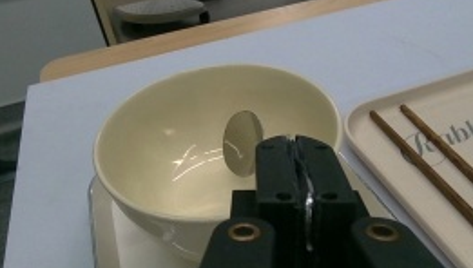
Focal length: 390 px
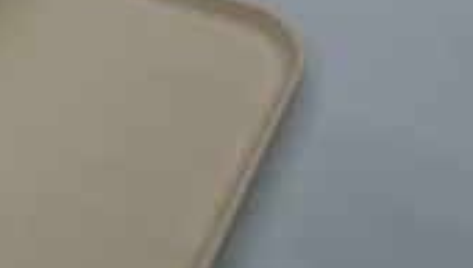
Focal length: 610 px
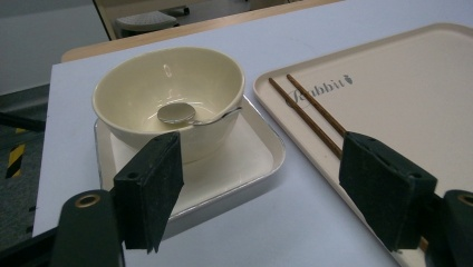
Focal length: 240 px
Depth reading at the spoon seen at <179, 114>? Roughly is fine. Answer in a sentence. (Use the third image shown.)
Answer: The camera is separated from the spoon seen at <179, 114> by 238 mm.
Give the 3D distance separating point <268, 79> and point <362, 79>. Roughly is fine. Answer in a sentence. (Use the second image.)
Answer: Measured in 3D, the distance from point <268, 79> to point <362, 79> is 41 mm.
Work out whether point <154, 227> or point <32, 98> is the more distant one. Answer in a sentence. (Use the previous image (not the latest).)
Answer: Of point <154, 227> and point <32, 98>, the one farther from the camera is point <32, 98>.
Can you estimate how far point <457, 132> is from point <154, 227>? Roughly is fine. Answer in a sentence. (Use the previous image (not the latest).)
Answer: Point <154, 227> and point <457, 132> sit about 127 mm from each other.
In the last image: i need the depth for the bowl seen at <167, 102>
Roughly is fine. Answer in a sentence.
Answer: The camera is separated from the bowl seen at <167, 102> by 252 mm.
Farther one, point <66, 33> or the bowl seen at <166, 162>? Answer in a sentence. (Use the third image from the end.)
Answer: From the camera's viewpoint, the farther of point <66, 33> and the bowl seen at <166, 162> is point <66, 33>.
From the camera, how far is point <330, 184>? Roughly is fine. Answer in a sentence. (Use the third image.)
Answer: Judging by eye, point <330, 184> is 200 mm from the camera.
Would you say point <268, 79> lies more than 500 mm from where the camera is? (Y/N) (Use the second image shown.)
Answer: N
